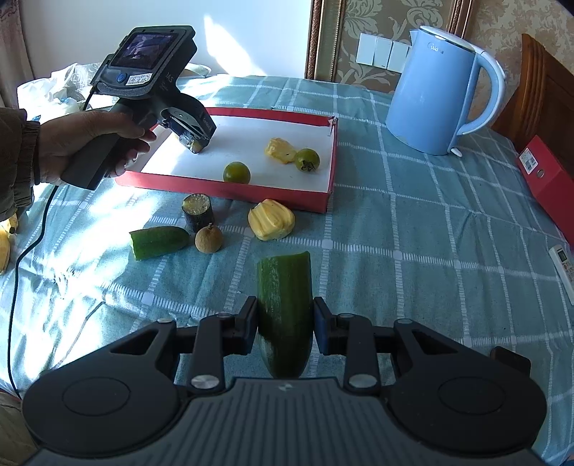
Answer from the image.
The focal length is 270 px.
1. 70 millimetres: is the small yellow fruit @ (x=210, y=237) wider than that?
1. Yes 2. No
2. No
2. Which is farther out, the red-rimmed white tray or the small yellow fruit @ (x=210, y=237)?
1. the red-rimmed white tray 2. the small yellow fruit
1. the red-rimmed white tray
